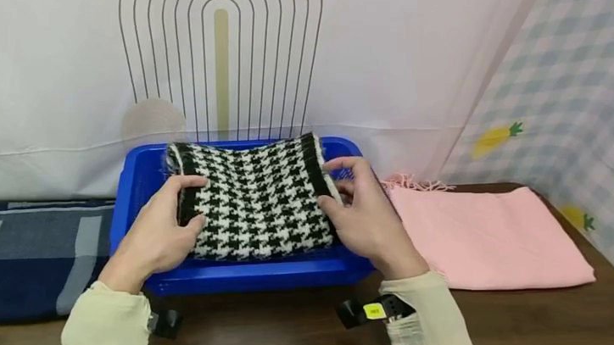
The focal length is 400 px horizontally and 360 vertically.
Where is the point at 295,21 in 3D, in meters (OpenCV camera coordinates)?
(-0.016, -0.205, 0.518)

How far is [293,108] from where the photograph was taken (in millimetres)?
607

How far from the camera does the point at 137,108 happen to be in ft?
1.741

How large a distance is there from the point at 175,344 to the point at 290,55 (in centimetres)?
43.0

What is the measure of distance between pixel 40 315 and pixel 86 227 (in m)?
0.148

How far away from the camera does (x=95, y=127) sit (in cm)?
52.0

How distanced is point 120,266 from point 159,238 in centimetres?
4.5

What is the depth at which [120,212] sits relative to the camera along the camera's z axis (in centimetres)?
47.1

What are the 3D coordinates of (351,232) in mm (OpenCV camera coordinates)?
(43, 66, 414)

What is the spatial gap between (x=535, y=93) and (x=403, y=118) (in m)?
0.182

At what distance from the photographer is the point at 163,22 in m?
0.465

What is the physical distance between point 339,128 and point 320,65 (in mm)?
119

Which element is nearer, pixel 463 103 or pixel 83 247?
pixel 83 247

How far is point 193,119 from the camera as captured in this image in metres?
0.578

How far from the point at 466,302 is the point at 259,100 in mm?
404

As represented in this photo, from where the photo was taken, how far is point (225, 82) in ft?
1.808

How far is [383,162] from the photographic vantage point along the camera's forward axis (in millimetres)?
699

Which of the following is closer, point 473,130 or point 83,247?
point 83,247

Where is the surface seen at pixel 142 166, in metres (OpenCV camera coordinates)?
(-0.236, -0.011, 0.557)

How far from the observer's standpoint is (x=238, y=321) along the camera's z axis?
1.610ft

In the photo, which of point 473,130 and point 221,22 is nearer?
point 221,22
